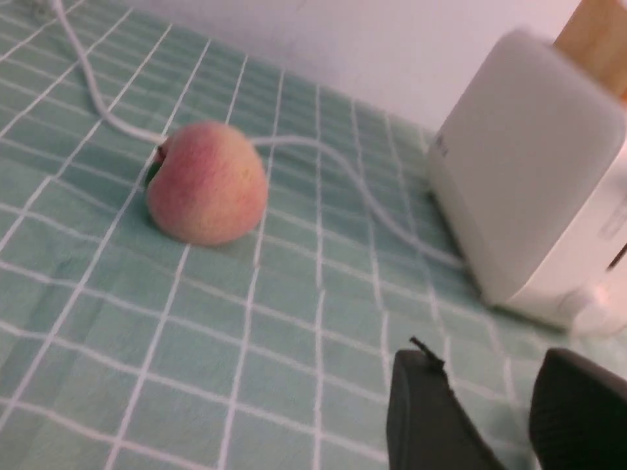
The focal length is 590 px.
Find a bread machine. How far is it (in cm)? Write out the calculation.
Location: (534, 183)
Edge pixels: (479, 289), (626, 110)
Size in pixels = sqrt((626 - 479)^2 + (289 - 110)^2) = 232 px
Actual size ≈ 16.1 cm
Depth = focal length * actual size / size in pixels = 590 * 16.1 / 232 = 40.9 cm
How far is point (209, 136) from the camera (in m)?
0.334
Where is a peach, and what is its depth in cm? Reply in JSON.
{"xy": [206, 183], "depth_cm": 33.5}
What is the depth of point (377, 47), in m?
0.721
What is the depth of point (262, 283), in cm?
36.3
